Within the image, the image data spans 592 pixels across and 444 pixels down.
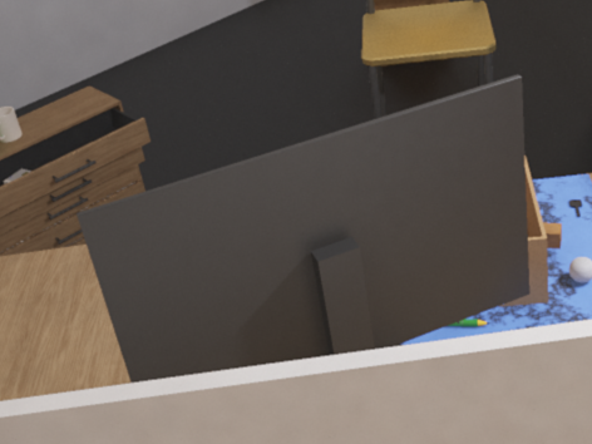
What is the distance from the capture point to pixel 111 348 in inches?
60.82

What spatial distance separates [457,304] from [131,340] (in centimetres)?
44.3

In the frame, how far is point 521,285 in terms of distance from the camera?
1344 millimetres

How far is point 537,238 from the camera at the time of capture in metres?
1.400

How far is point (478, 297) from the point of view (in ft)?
4.351

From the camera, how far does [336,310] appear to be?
121.3 centimetres

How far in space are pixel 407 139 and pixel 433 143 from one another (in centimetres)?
3.8

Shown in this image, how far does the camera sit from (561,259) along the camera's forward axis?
1545mm

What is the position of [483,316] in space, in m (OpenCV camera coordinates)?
(0.283, 0.143, 1.461)

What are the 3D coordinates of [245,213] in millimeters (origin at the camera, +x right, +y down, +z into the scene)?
(-59, -10, 1129)

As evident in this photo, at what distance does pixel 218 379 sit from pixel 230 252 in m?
0.314

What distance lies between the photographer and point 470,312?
1.335 metres

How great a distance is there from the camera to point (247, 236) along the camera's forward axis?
114.5cm

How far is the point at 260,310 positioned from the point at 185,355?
0.106m

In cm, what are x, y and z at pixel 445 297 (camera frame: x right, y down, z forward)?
(20.2, 10.2, 130.5)

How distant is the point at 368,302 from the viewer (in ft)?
4.136
